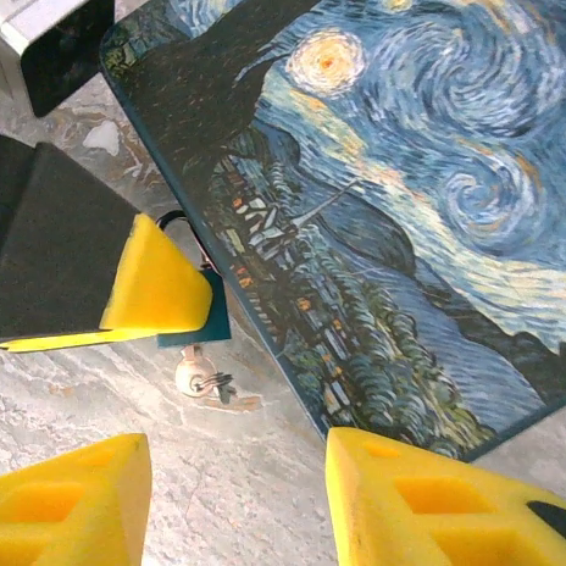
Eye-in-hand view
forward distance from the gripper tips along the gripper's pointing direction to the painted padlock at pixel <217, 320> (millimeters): 68
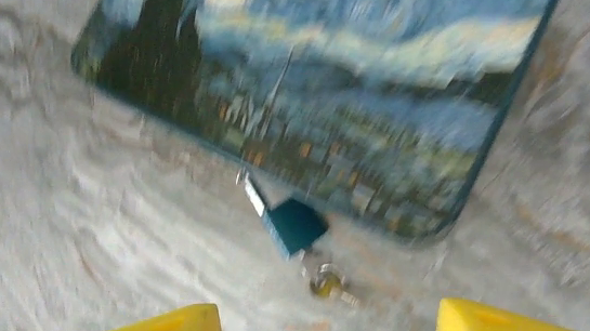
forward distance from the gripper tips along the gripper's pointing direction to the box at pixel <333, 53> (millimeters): 79
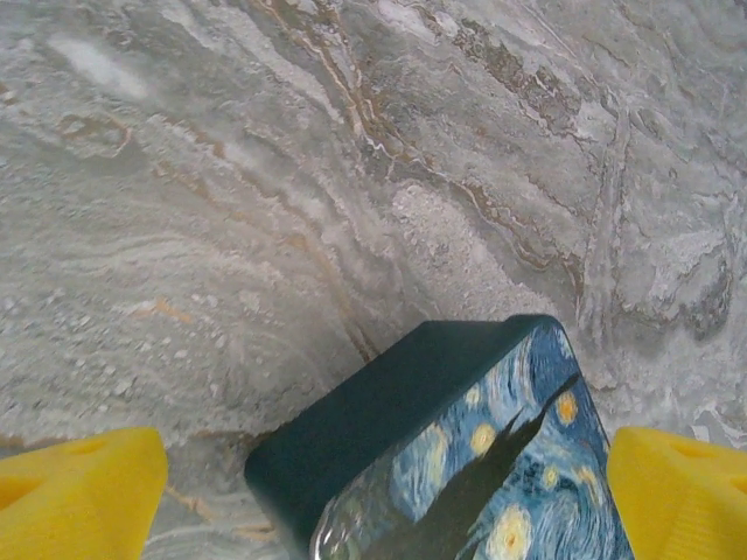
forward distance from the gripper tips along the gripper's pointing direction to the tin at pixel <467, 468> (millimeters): 45
